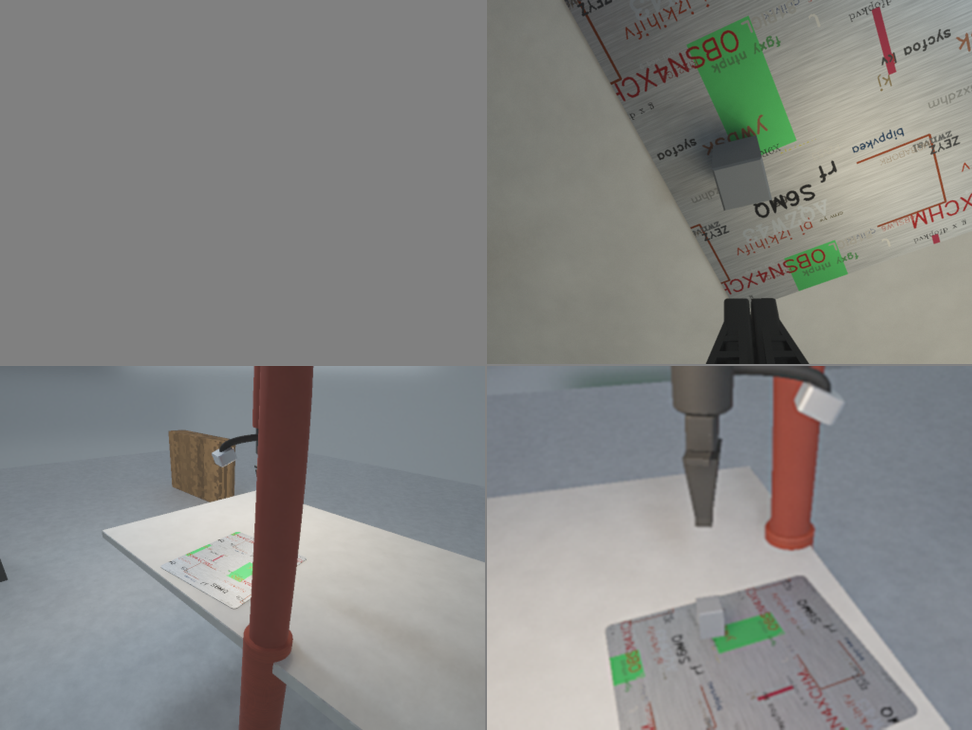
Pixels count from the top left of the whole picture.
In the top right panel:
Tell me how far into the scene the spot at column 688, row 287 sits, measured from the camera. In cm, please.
35.1 cm
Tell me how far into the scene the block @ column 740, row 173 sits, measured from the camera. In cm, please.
25.4 cm
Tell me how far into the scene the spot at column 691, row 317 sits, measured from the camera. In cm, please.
36.5 cm
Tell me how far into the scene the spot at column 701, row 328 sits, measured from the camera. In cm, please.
37.1 cm
